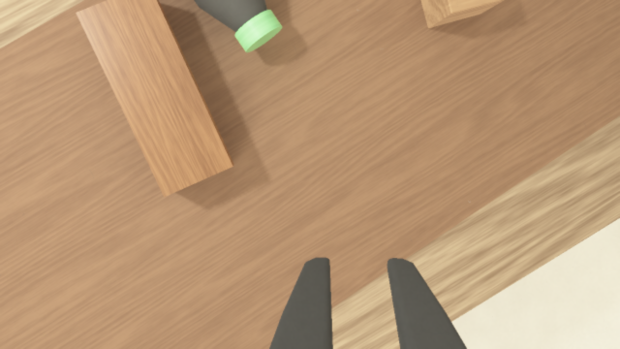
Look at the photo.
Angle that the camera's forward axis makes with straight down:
8 deg
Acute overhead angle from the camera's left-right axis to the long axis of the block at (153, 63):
66 deg
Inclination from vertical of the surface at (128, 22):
90 deg
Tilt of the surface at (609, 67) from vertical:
90 deg
